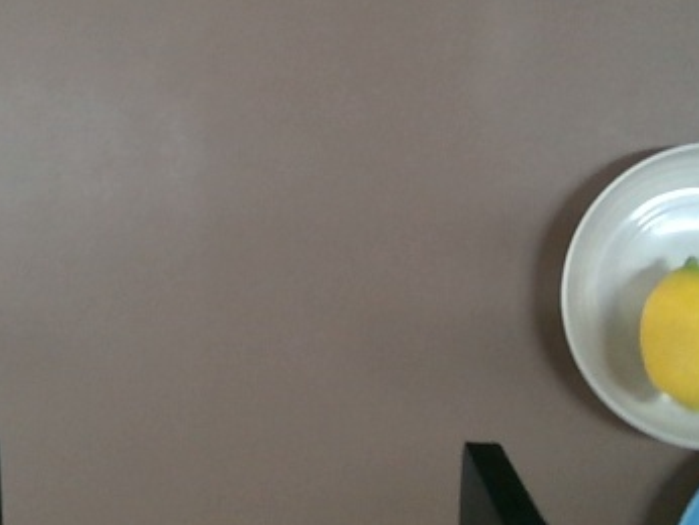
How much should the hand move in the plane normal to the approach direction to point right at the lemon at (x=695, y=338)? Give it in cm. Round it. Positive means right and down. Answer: [26, 6]
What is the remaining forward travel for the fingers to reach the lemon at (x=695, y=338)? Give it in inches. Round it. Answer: 12
